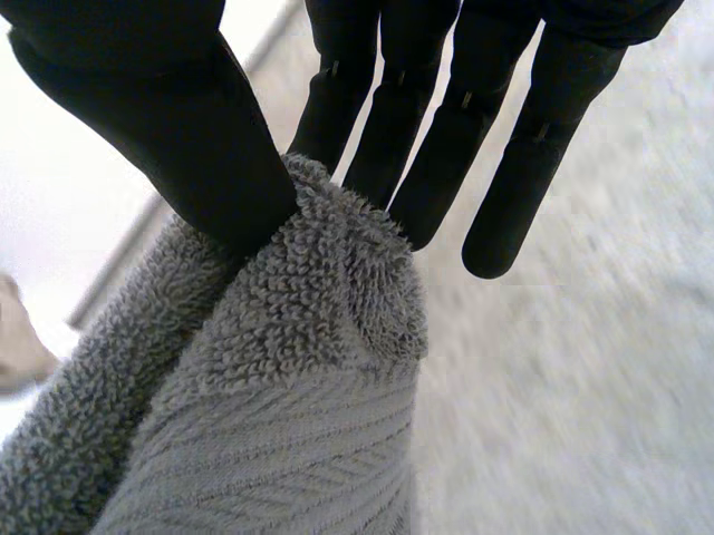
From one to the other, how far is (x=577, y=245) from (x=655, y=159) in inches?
5.20

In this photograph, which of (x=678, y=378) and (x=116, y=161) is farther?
(x=116, y=161)

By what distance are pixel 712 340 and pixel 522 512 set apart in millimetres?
275

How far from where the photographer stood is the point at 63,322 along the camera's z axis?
0.892 m

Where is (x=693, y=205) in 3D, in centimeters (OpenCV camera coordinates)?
(38.1, -6.5, 48.7)

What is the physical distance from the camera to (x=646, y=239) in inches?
19.70

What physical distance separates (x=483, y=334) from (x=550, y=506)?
0.200 metres

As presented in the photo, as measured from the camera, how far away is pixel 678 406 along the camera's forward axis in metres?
0.461

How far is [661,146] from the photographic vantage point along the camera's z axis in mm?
510

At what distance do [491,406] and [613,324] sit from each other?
0.168m

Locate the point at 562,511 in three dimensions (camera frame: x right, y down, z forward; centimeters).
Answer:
(22.9, 27.0, 47.5)

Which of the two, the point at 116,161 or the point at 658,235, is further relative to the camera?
the point at 116,161

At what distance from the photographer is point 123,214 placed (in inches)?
34.82

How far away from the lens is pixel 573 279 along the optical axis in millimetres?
523

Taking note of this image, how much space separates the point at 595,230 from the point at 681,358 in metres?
0.165

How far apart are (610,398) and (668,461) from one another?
3.05 inches

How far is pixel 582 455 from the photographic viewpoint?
483mm

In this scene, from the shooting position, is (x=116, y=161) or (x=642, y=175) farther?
(x=116, y=161)

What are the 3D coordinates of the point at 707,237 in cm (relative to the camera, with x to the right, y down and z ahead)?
(38.9, -2.8, 47.7)

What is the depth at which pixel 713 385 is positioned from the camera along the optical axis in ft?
1.488

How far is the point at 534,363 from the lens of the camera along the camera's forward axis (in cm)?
52.1
